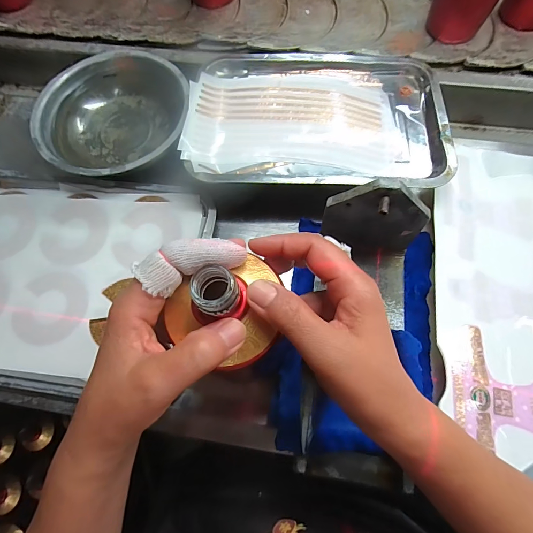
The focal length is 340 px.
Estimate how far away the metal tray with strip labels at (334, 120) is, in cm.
42.1
